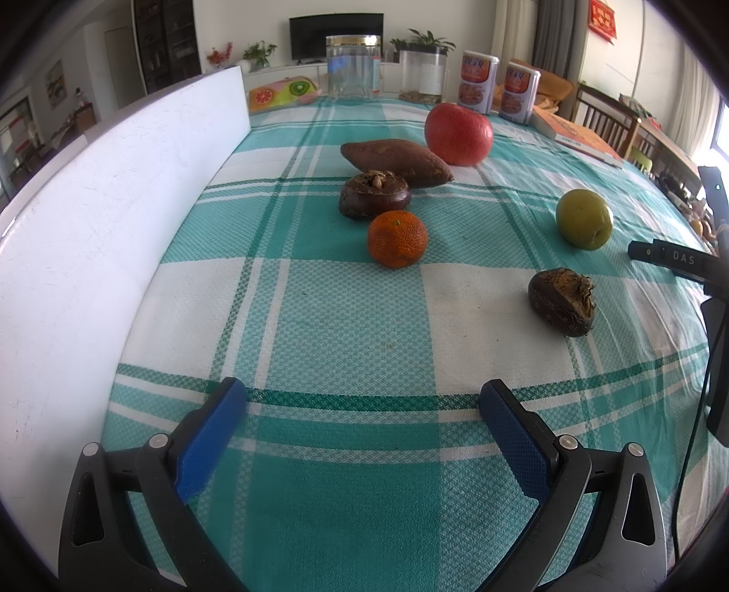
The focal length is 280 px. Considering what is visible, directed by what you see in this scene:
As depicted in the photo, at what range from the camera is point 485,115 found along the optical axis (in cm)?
38.6

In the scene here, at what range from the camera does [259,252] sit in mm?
160

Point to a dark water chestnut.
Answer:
(374, 195)

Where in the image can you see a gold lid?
[353,38]

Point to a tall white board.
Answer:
[91,237]

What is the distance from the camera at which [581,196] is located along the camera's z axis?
0.149 metres

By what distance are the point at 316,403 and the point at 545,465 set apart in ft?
0.288

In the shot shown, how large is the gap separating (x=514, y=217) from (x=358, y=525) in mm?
215

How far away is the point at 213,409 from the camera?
0.083 metres

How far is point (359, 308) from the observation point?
0.451 feet

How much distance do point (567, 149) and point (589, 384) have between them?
0.444 metres

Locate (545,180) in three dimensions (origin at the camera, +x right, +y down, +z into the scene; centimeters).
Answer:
(20.1, -13.2, 23.8)

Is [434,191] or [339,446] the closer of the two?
[339,446]

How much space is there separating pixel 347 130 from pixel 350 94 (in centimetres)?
17.7

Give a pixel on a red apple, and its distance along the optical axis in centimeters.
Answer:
(458, 133), 20.5 centimeters

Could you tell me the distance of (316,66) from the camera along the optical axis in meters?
1.867

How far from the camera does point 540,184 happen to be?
229mm

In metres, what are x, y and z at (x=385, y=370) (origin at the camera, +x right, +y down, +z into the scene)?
(0.011, 0.030, 0.118)

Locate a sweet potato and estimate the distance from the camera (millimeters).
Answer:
(395, 162), 182 millimeters

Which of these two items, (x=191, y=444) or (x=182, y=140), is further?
(x=182, y=140)

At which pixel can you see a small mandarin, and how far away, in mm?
(397, 238), 138 mm

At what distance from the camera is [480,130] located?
20.1 centimetres

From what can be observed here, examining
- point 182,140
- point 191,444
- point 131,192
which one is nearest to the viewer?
point 191,444
